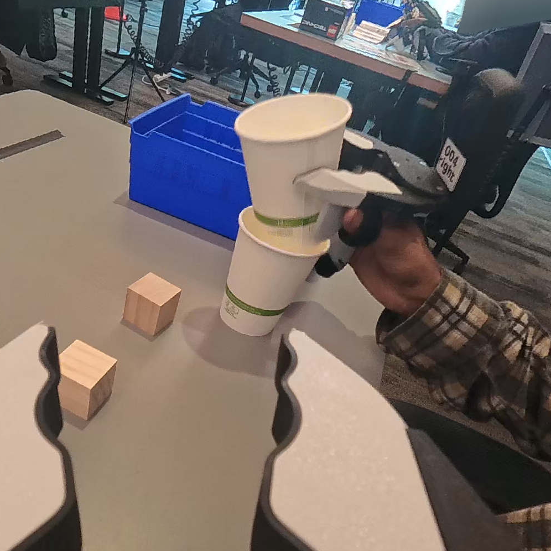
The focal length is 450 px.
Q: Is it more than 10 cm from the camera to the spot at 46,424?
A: Nope
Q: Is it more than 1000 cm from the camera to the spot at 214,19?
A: Nope
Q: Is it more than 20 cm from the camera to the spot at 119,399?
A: Yep
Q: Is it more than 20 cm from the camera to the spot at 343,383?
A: Nope
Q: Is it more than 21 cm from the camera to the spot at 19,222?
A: Yep
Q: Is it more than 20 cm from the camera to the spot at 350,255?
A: Yep
